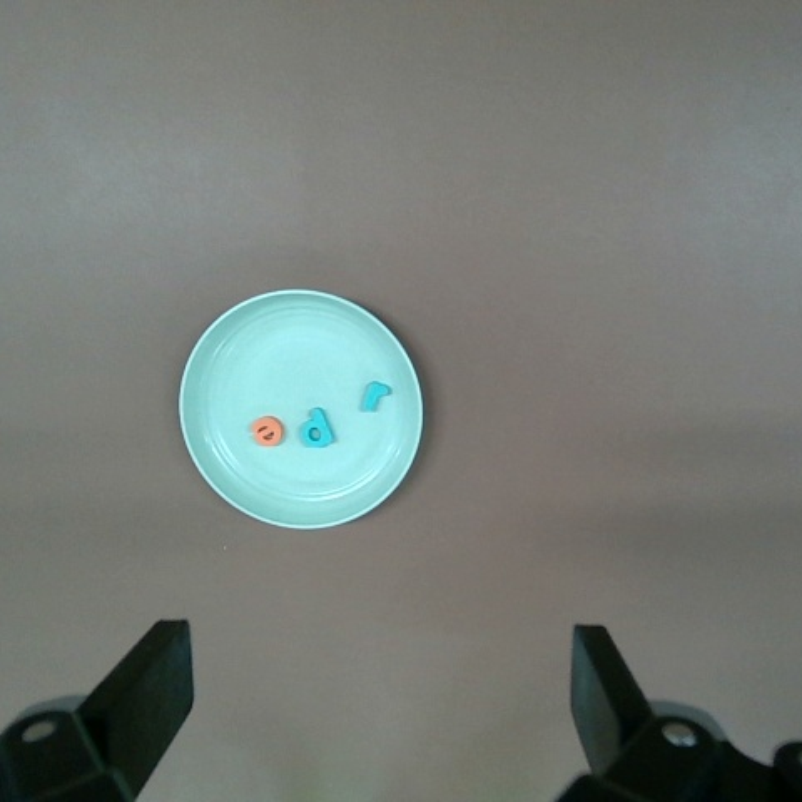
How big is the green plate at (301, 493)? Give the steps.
Real size ≈ 20.0 cm
Edges: (179, 409), (423, 409)
Apparent size = 423 - 179 = 244 px
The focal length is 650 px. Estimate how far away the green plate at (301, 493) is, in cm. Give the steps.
Distance from the camera = focal length * real size / apparent size = 650 * 20.0 / 244 = 53.3 cm
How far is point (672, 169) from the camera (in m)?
0.50
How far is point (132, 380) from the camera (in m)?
0.55
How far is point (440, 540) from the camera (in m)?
0.57
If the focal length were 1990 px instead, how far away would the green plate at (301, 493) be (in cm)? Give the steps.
Distance from the camera = focal length * real size / apparent size = 1990 * 20.0 / 244 = 163.1 cm
